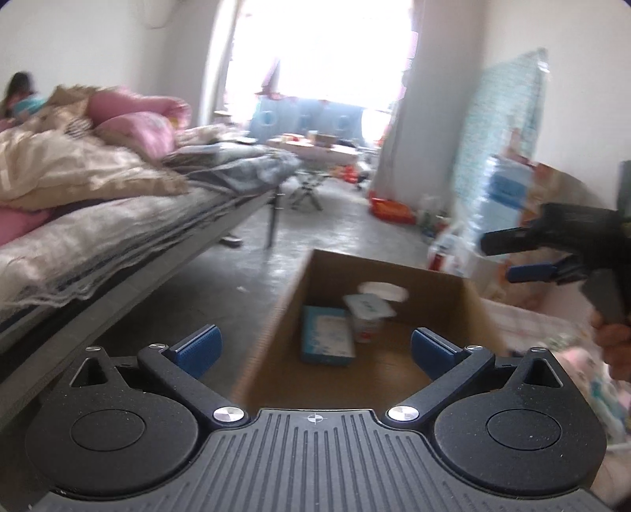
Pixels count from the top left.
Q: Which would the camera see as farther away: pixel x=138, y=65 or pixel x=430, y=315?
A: pixel x=138, y=65
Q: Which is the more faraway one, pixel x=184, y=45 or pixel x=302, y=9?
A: pixel x=302, y=9
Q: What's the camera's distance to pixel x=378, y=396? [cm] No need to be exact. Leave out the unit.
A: 35
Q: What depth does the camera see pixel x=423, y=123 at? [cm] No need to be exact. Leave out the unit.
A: 214
